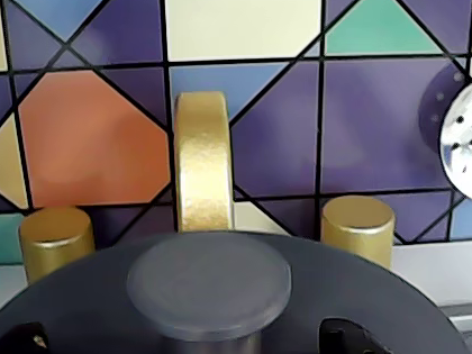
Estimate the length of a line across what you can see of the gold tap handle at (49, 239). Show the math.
Real size ≈ 2.9 cm
Edges: (23, 253), (90, 219)
Size in pixels = √((90 - 23)² + (253 - 219)²) = 75 px
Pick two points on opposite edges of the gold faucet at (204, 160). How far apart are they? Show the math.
Real size ≈ 1.7 cm
Edges: (175, 162), (231, 159)
Size in pixels = √((231 - 175)² + (162 - 159)²) = 56 px
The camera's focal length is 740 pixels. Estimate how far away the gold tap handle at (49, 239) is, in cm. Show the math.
Distance = focal length × real size / size in pixels = 740 × 2.9 / 75 = 28.6 cm
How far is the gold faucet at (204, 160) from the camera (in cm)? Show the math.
Distance = focal length × real size / size in pixels = 740 × 1.7 / 56 = 22.5 cm
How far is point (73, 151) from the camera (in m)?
0.290
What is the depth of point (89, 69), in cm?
27.6
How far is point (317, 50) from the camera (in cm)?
27.7
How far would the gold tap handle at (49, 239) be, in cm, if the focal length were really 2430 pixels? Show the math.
Distance = focal length × real size / size in pixels = 2430 × 2.9 / 75 = 94.0 cm
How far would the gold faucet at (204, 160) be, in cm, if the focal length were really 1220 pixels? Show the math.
Distance = focal length × real size / size in pixels = 1220 × 1.7 / 56 = 37.0 cm
